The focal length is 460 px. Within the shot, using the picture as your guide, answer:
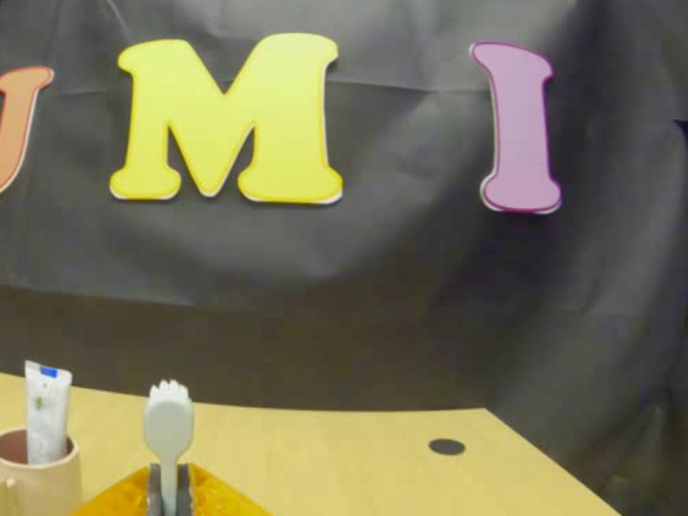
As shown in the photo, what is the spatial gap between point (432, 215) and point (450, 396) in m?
0.316

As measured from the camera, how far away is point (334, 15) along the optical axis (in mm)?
642

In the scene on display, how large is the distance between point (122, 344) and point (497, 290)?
58.0 cm

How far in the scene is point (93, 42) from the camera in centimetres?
60.9

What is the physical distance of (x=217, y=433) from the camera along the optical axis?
52.5cm

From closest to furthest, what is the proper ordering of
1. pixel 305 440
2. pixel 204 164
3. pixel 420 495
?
pixel 420 495, pixel 305 440, pixel 204 164

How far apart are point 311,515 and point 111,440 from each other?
0.268 metres

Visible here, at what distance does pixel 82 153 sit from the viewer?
59.2cm

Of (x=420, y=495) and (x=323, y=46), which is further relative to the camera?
(x=323, y=46)

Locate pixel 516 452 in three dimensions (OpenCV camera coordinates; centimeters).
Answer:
(26.9, 28.9, 53.7)

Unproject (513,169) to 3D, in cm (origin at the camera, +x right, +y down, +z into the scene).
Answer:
(26.7, -14.5, 62.8)

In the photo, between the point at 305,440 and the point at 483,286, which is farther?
the point at 483,286

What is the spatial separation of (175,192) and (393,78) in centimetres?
39.0

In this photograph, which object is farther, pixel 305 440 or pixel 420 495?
pixel 305 440

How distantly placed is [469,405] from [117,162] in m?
0.716

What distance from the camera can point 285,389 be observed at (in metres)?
0.639

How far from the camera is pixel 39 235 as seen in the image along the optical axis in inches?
22.42

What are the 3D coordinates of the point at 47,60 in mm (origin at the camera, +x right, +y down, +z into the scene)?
(-492, -426, 596)

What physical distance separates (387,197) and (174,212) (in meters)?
0.310

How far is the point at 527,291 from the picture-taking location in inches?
25.96

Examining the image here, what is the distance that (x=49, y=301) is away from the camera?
0.569 metres

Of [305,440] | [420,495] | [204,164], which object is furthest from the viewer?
[204,164]

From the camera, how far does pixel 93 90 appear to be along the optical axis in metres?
0.603
